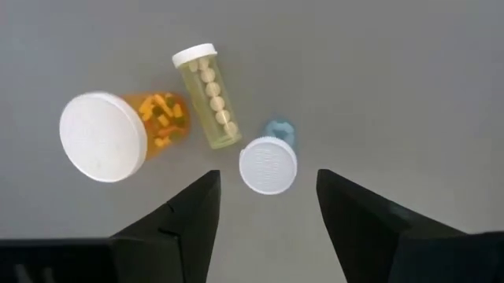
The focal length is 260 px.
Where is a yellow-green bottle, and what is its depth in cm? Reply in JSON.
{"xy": [206, 96], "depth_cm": 16.2}
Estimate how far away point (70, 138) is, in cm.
12.4
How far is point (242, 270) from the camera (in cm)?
20.6
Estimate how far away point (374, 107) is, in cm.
15.7
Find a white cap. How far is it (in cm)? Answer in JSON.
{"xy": [268, 163], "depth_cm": 11.4}
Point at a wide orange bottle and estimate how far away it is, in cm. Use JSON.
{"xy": [110, 135], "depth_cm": 12.0}
